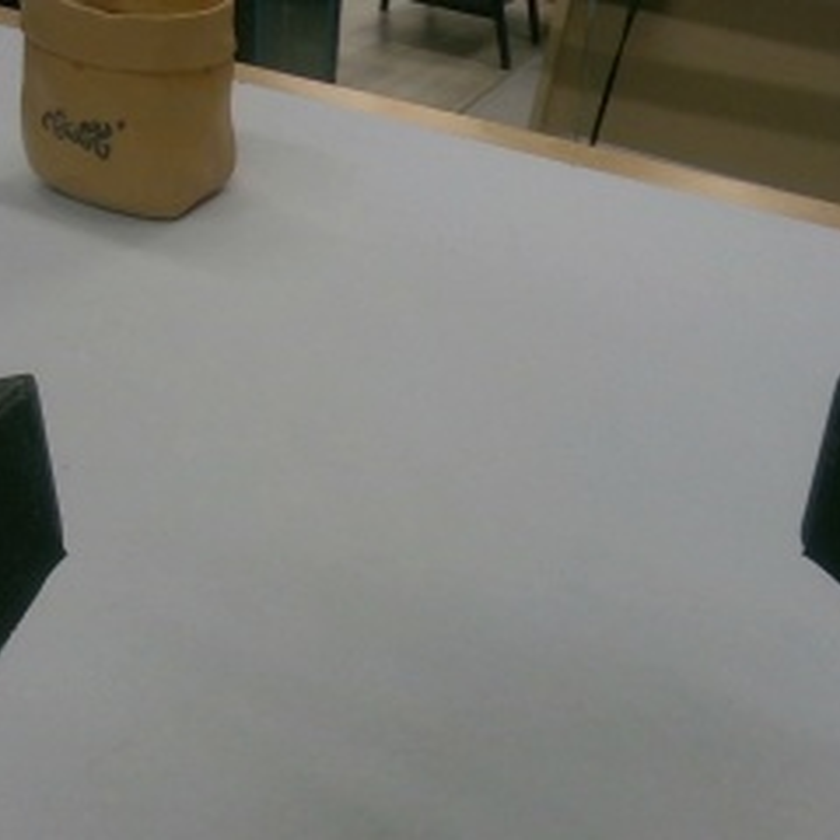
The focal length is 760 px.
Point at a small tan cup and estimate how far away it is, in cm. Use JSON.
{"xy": [127, 61], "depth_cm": 26.9}
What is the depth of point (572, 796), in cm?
14.6
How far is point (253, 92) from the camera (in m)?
0.45
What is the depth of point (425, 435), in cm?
22.4
